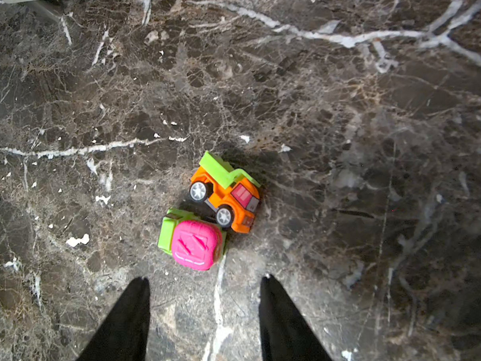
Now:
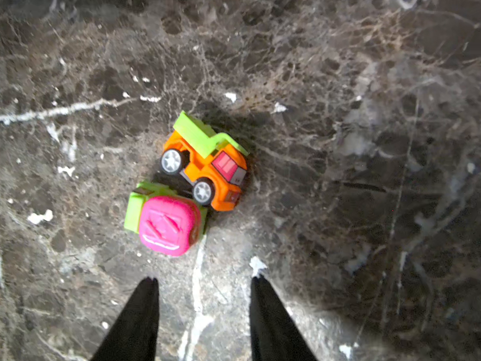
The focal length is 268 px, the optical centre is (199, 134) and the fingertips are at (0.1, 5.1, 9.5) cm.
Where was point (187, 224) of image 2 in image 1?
[212, 243]
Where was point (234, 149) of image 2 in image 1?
[249, 181]
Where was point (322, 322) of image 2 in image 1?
[326, 330]
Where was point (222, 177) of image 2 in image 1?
[240, 204]
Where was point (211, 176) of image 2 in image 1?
[231, 203]
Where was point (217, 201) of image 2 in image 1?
[236, 224]
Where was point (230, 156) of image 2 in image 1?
[245, 187]
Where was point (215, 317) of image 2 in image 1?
[234, 328]
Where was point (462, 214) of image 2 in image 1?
[435, 236]
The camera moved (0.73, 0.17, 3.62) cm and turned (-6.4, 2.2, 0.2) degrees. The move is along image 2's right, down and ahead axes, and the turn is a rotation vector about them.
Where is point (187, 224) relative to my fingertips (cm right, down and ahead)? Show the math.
Match in image 1: (212, 243)
Lens distortion: small
Without the rotation = (212, 243) rotated by (6.4, -2.2, -0.2) degrees = (202, 209)
Shift in x = 202 - 187 = 15 px
Pixels from centre = 202 - 199 = 3 px
Depth = (focal length * move right - pixels from centre * move ahead) / shift = (268 * 0.73 - 3 * 3.62) / 15 = (195.64 - 10.86) / 15 = 184.78 / 15 = 12.3 cm
Right of the camera ~ -0.5 cm
Down from the camera ~ 3.8 cm
From the fingertips = (right, down, depth) - fingertips = (-0.5, 3.8, 12.3) - (0.1, 5.1, 9.5) = (-0.6, -1.3, 2.8) cm
Would closing now pinch that exact spot? no
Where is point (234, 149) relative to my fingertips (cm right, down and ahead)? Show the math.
Match in image 1: (249, 181)
Lens distortion: small
Without the rotation = (249, 181) rotated by (6.4, -2.2, -0.2) degrees = (238, 150)
Shift in x = 238 - 234 = 4 px, too small to triangulate
Estimated depth ~ 13.5 cm
Right of the camera = (x - centre x) * depth / focal length = (234 - 199) * 13.5 / 268 = 1.8 cm
Down from the camera = (y - centre y) * depth / focal length = (149 - 134) * 13.5 / 268 = 0.8 cm
From the fingertips = (right, down, depth) - fingertips = (1.8, 0.8, 13.5) - (0.1, 5.1, 9.5) = (1.7, -4.3, 4.0) cm
Would closing now pinch that exact spot? no
